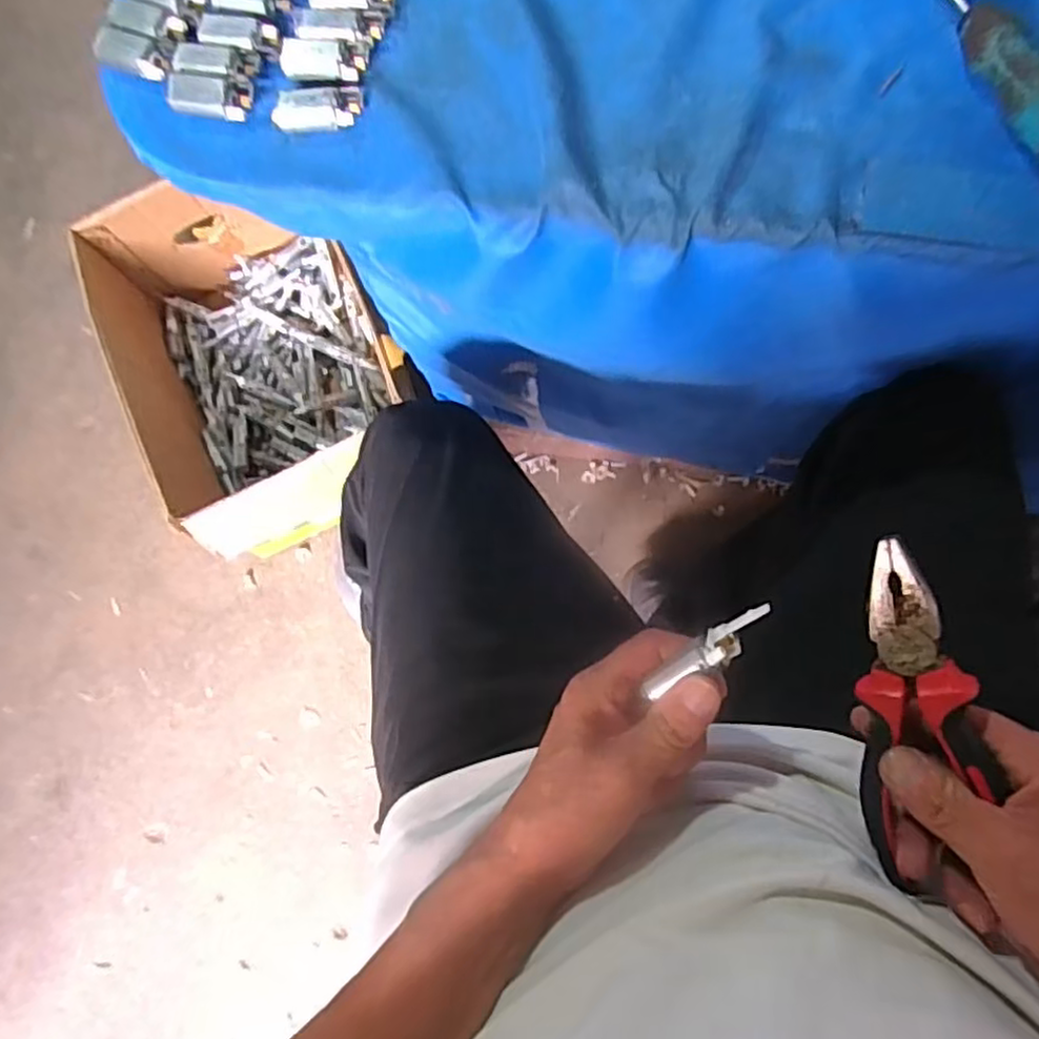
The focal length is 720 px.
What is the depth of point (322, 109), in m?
0.385
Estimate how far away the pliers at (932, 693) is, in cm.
29.2
